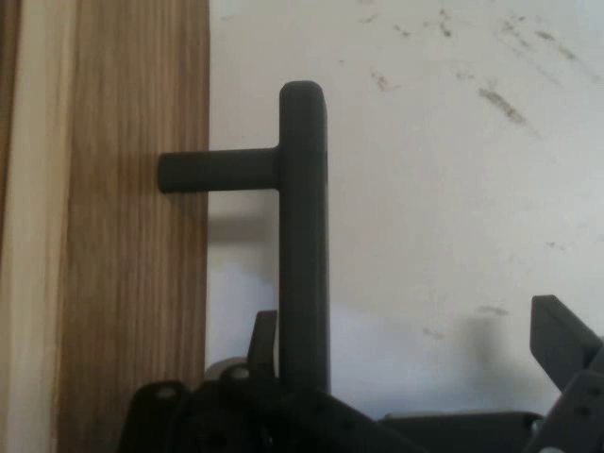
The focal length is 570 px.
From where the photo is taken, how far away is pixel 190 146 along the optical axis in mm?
239

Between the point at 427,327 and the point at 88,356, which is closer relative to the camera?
the point at 88,356

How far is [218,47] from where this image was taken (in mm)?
275

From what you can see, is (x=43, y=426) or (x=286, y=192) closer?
(x=43, y=426)

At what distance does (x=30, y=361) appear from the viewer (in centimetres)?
13.5

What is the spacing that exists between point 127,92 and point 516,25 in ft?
0.568

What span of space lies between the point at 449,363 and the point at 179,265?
0.117 metres

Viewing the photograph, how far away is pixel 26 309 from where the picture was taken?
13.4 cm

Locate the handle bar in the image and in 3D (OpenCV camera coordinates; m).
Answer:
(303, 235), at (0.000, 0.003, 0.175)

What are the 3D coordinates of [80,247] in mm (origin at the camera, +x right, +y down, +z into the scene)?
(-58, 6, 152)

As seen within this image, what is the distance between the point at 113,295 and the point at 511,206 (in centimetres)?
16.5

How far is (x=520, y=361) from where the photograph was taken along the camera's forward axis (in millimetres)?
232

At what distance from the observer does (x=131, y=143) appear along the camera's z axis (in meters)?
0.184

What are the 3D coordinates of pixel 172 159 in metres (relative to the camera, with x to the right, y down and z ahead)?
(-0.046, -0.023, 0.200)

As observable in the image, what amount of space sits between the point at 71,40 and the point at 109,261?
6.1 centimetres

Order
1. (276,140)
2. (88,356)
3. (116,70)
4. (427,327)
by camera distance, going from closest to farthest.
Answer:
(88,356)
(116,70)
(427,327)
(276,140)

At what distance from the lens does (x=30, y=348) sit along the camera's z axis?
0.135 metres

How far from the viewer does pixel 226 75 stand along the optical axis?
27.2 centimetres
